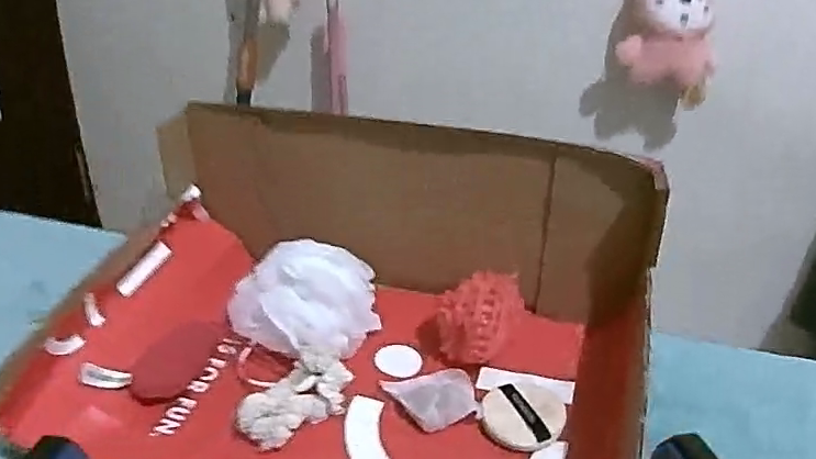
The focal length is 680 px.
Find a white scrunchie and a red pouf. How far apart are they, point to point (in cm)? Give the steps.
White scrunchie: at (284, 404), depth ≈ 38.5 cm
Red pouf: at (477, 316), depth ≈ 41.3 cm
Offset across the image ≈ 12.6 cm
Depth offset = 41.3 − 38.5 = 2.8 cm
Straight-line distance = √(offset across the image² + depth offset²) = √(12.6² + 2.8²) = 12.9 cm
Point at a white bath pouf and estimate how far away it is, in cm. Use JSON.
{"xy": [306, 305], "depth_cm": 42.6}
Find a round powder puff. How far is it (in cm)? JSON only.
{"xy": [511, 423], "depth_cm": 39.2}
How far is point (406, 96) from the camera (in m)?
1.331
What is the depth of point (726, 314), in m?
1.311
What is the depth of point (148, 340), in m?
0.453
